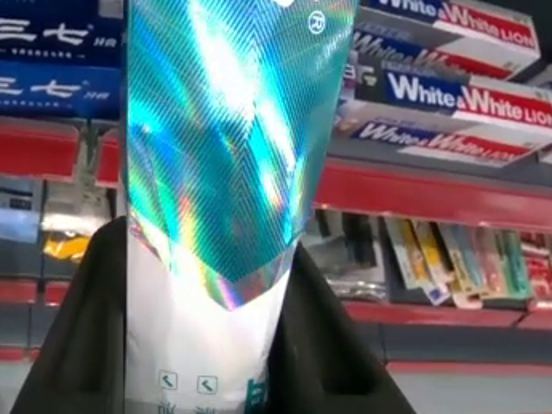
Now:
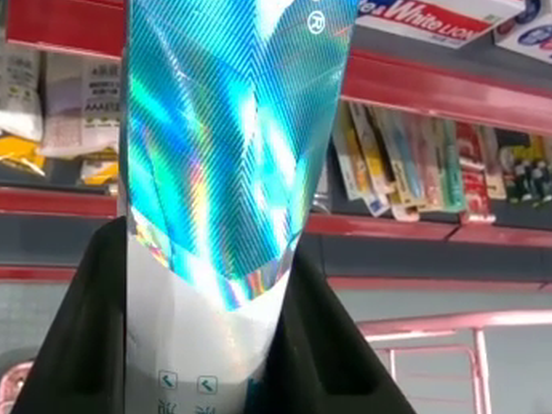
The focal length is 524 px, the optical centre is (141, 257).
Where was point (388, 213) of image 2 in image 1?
[448, 301]
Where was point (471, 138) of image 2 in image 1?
hidden
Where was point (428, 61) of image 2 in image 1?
[473, 181]
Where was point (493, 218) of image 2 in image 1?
out of view
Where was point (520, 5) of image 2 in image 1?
out of view
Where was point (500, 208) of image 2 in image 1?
out of view
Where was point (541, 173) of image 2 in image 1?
out of view
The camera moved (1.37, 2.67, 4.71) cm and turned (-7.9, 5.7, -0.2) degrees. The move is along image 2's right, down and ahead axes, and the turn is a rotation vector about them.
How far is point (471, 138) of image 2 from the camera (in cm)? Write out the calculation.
Match in image 1: hidden, so can't triangulate
Depth ≈ 97.0 cm
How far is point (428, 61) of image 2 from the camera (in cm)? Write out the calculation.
Match in image 1: (473, 181)
Lens distortion: small
With the camera's turn undone = (473, 181) rotated by (7.9, -5.7, 0.2) degrees = (413, 113)
Parallax in y = 113 - 61 = 52 px
Pixels from centre = 113 - 257 = -144 px
Depth = (focal length · move down - pixels from centre · move ahead) / parallax = (524 · 2.67 - (-144) · 4.71) / 52 = (1399.08 - (-678.24)) / 52 = 2077.32 / 52 = 39.9 cm
